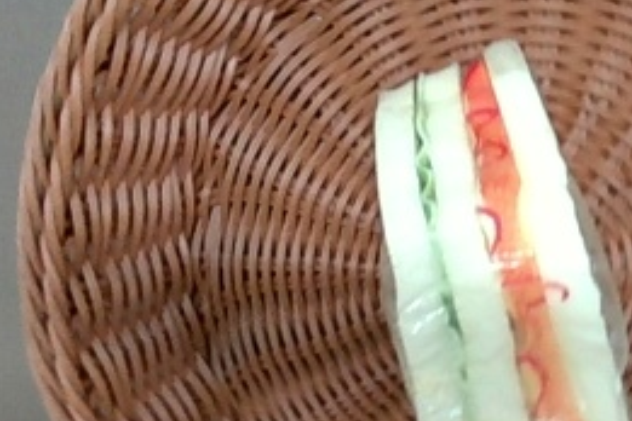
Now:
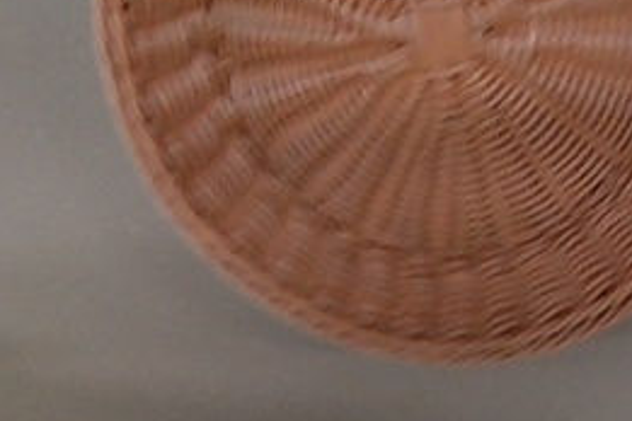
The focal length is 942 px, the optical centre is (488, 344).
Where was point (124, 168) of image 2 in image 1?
out of view
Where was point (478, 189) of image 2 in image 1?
out of view
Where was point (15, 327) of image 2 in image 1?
out of view
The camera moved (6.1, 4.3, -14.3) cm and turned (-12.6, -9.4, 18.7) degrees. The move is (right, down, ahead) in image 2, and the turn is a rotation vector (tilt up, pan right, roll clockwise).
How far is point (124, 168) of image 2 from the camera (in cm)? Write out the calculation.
In image 1: out of view, so can't triangulate
Depth by eye ≈ 48.2 cm
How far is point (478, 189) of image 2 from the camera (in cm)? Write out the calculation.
In image 1: out of view, so can't triangulate
Depth by eye ≈ 46.0 cm
